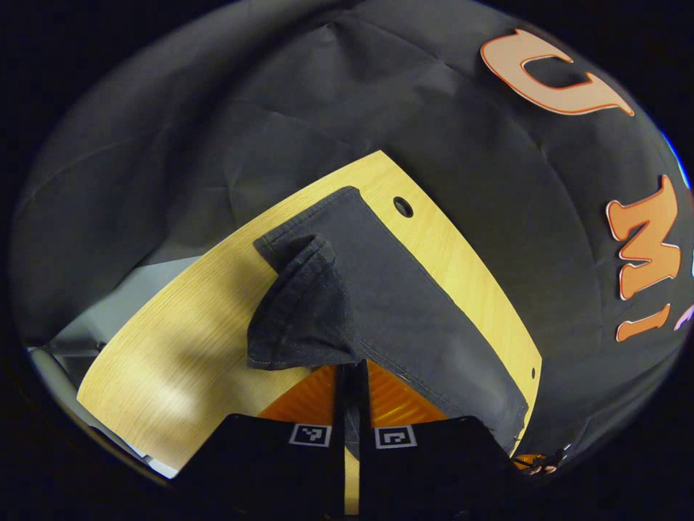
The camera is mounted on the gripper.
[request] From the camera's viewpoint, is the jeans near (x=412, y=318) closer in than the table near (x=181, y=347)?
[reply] no
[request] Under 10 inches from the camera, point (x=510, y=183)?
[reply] no
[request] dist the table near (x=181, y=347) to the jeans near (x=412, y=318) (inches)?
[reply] I'd say 12.9 inches.
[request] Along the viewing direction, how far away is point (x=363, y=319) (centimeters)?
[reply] I'd estimate 30.4 centimeters.
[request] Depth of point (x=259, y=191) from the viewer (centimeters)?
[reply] Looks like 69.5 centimeters.
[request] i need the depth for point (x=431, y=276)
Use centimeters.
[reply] It's roughly 44.2 centimeters from the lens.
